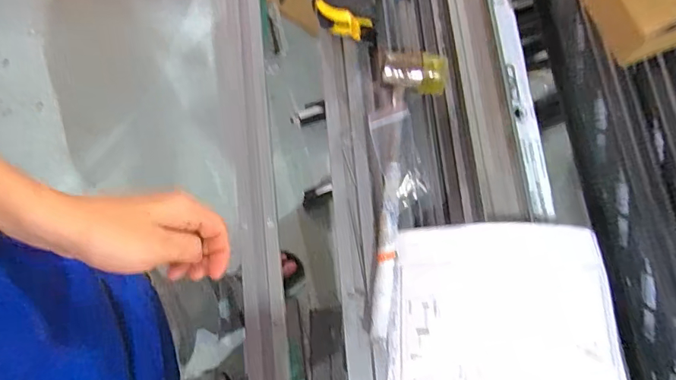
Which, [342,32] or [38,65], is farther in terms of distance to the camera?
[38,65]

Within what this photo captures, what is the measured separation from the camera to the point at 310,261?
1274 millimetres

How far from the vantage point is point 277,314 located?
0.442m

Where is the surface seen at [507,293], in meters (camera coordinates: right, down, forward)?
(0.138, 0.085, 0.379)

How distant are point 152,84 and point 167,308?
1173 mm

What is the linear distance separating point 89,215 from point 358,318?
0.808ft

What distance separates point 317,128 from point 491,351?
1099 millimetres

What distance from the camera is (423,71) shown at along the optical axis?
43.8 cm

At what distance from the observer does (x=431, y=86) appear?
1.450ft

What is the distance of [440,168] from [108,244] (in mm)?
312

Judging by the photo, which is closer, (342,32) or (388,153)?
(388,153)

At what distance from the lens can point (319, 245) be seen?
127.1 centimetres

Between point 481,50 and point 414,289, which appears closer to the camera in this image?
point 414,289

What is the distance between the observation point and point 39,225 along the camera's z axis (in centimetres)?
31.7

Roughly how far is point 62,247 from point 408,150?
11.54 inches

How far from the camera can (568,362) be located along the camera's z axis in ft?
1.179

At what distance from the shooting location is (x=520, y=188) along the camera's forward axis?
427 mm

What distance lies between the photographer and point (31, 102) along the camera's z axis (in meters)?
1.418

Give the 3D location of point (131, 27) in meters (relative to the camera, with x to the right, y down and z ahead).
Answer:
(-0.705, -0.554, 1.581)

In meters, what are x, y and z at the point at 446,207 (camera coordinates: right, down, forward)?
(0.108, 0.017, 0.457)

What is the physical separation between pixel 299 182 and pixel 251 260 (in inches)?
40.15

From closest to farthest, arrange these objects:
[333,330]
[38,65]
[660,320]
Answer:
[660,320] → [333,330] → [38,65]

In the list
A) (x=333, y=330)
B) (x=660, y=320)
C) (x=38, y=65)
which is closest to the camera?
(x=660, y=320)
